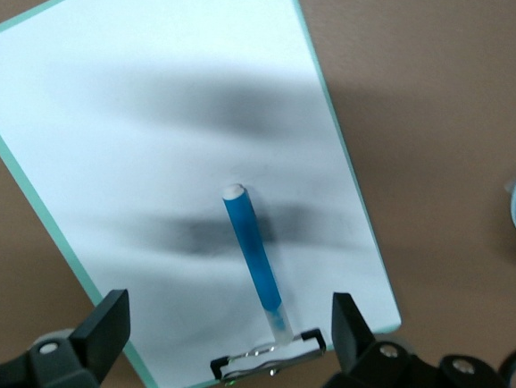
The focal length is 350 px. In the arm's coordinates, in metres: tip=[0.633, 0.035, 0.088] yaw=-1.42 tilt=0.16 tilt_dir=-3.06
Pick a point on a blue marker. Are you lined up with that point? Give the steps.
Blue marker: at (235, 196)
Going straight down, the gripper lands at: (240, 232)
Gap right in the picture ≈ -0.003 m
Gap up in the picture ≈ 0.026 m
Picture right, in the arm's axes = (cos(yaw), sin(yaw)) = (cos(-1.42), sin(-1.42)) = (0.150, -0.989)
Picture up, in the arm's axes = (-sin(yaw), cos(yaw)) = (0.989, 0.150)
Move = gap right × picture right + gap up × picture up = -0.003 × (0.150, -0.989) + 0.026 × (0.989, 0.150) = (0.025, 0.007) m
Goal = tip + move = (0.633, 0.035) + (0.025, 0.007) = (0.658, 0.042) m
Length of the move = √(0.025² + 0.007²) = 0.026 m
Lined up (within 0.02 m)? 0.026 ≥ 0.02, so no
